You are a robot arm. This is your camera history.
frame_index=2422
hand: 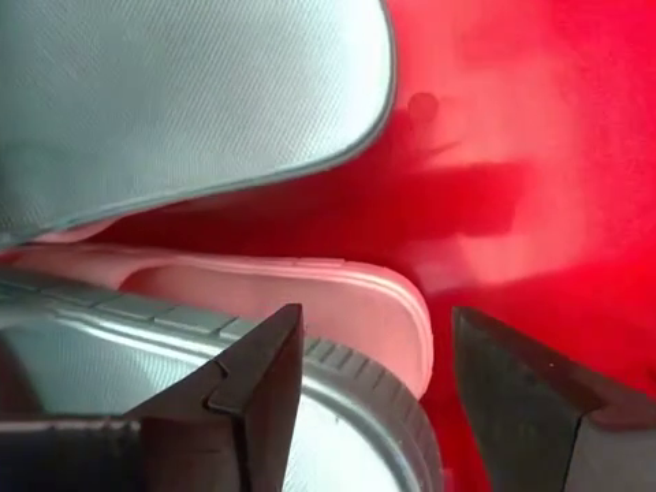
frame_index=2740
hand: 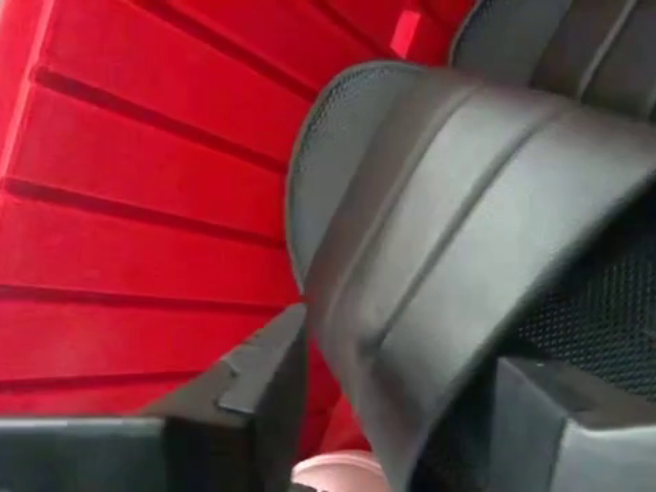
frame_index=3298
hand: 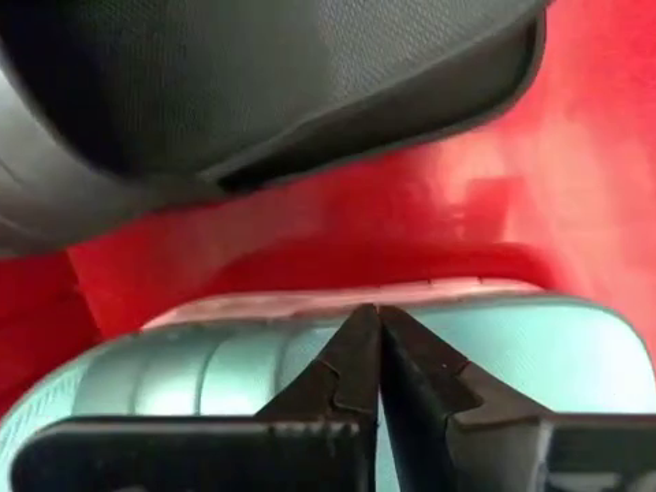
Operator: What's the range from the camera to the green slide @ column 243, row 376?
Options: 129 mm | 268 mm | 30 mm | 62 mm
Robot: 129 mm
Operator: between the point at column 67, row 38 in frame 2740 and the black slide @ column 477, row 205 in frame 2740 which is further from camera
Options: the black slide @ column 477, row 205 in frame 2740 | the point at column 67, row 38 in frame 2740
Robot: the point at column 67, row 38 in frame 2740
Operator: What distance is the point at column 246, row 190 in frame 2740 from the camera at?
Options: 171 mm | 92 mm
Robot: 171 mm
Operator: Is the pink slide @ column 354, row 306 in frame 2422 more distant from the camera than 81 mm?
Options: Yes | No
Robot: Yes
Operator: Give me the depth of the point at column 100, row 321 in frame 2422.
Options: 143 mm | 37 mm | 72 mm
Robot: 143 mm
